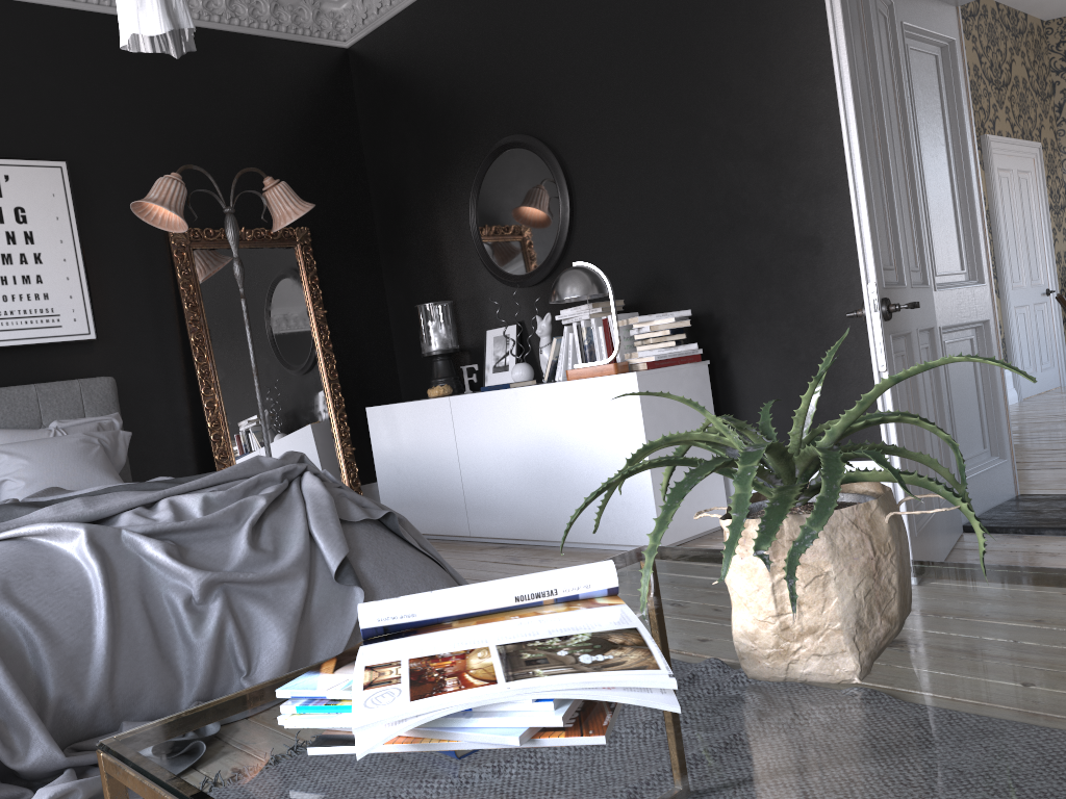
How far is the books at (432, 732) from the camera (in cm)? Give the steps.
Edge pixels: (280, 722), (528, 738)
True size ≈ 28.8 cm
Apparent size = √((528 - 280)² + (738 - 722)²) = 249 px
Focal length ≈ 920 px
Distance from the camera = focal length × true size / apparent size = 920 × 28.8 / 249 = 106.4 cm
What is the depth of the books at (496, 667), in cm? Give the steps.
Edge pixels: (351, 702), (666, 656)
True size ≈ 35.5 cm
Apparent size = √((666 - 351)² + (702 - 656)²) = 318 px
Distance from the camera = focal length × true size / apparent size = 920 × 35.5 / 318 = 102.7 cm
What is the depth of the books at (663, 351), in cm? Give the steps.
Edge pixels: (626, 359), (702, 352)
True size ≈ 38.8 cm
Apparent size = √((702 - 626)² + (359 - 352)²) = 76 px
Distance from the camera = focal length × true size / apparent size = 920 × 38.8 / 76 = 469.7 cm
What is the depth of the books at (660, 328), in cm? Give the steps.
Edge pixels: (631, 333), (690, 322)
True size ≈ 30.7 cm
Apparent size = √((690 - 631)² + (333 - 322)²) = 60 px
Distance from the camera = focal length × true size / apparent size = 920 × 30.7 / 60 = 470.7 cm
